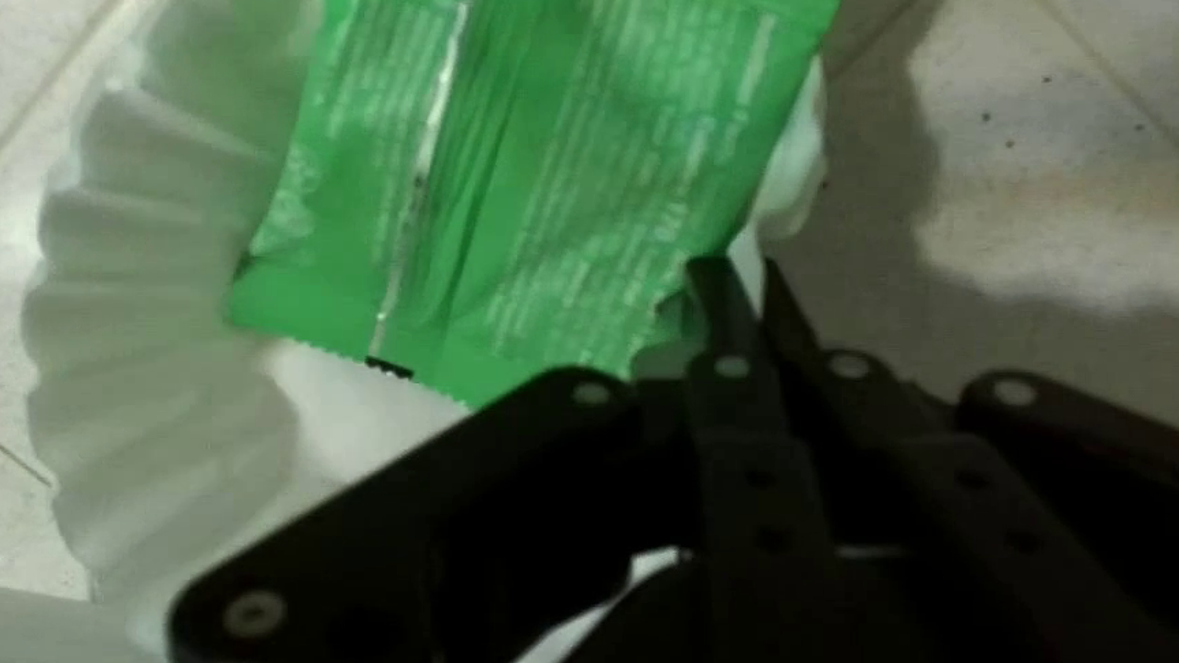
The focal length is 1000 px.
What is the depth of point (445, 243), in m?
0.181
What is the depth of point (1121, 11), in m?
0.180
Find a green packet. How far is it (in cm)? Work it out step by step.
Position in the image: (566, 47)
Edge pixels: (306, 81), (753, 196)
Size in pixels = √((753 - 306)² + (196 - 81)²) = 462 px
Actual size ≈ 8.0 cm
Depth = focal length × actual size / size in pixels = 1000 × 8.0 / 462 = 17.3 cm
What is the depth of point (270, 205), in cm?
19.1
